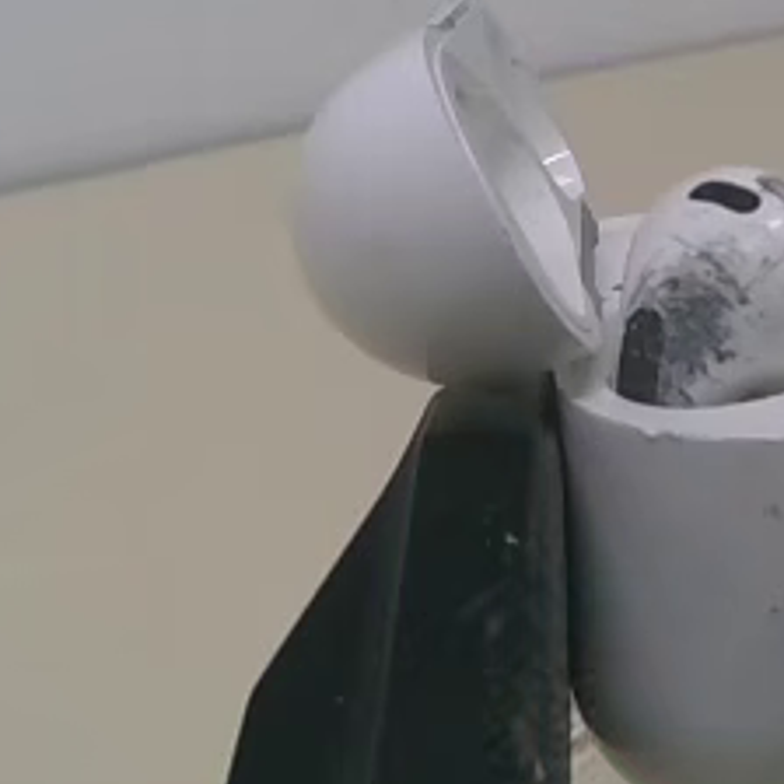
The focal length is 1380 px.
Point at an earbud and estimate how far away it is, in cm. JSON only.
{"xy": [740, 302], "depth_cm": 7.8}
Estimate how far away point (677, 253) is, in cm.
7.9
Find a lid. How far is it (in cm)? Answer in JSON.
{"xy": [442, 222], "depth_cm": 7.6}
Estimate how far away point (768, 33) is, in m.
0.84
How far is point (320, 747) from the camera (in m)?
0.06
